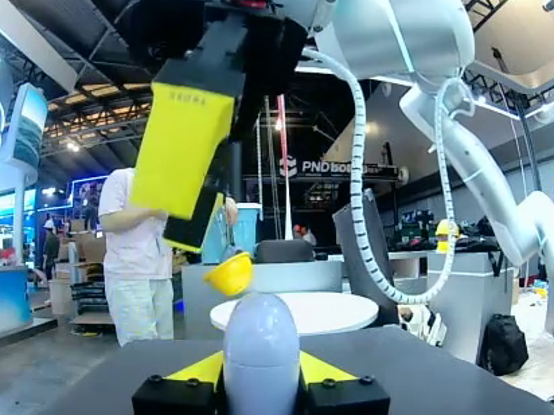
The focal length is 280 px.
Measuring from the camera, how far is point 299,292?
1.373 metres

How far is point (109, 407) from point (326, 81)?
5.881m

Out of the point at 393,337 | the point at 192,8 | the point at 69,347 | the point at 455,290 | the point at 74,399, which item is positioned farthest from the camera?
the point at 69,347

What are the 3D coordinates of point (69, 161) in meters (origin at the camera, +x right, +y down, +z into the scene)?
(-5.026, -1.321, 5.543)

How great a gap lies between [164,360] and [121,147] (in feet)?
22.665

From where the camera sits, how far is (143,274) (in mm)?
1093

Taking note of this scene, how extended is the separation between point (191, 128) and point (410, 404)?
0.392 metres

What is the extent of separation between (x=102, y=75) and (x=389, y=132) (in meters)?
6.092

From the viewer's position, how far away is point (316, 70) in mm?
3286

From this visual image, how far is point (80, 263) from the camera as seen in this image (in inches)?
110.59

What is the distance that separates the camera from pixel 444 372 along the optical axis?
13.45 inches

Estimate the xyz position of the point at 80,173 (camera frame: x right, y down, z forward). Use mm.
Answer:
(-4739, -991, 5672)

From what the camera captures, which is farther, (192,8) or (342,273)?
(342,273)

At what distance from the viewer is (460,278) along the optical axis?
5.480 feet

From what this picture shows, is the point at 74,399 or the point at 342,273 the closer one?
the point at 74,399

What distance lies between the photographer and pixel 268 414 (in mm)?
65

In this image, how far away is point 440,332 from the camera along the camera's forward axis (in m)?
1.126

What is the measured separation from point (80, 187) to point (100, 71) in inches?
105.60

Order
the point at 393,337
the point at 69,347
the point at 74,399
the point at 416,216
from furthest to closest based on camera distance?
the point at 416,216 > the point at 69,347 > the point at 393,337 > the point at 74,399

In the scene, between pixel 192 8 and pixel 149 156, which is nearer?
pixel 149 156

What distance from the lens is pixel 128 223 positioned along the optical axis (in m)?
1.075

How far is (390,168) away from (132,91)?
5.768 meters

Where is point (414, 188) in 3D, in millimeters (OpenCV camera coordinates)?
(2926, -474, 5534)
